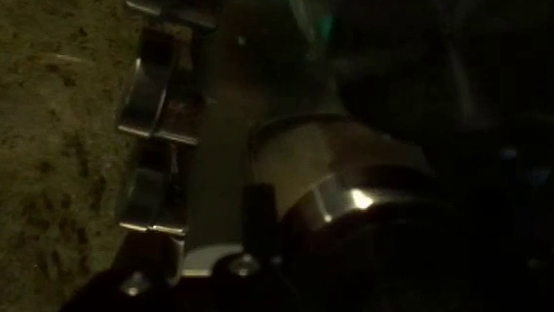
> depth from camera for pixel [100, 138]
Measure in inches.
About 17.1 in.
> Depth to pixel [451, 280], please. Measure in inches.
About 5.9 in from the camera.
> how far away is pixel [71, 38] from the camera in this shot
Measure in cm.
It's roughly 49.9 cm from the lens.
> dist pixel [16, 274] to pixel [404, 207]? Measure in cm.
~26.0 cm
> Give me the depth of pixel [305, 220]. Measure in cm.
15.0 cm.
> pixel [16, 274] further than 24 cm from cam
yes
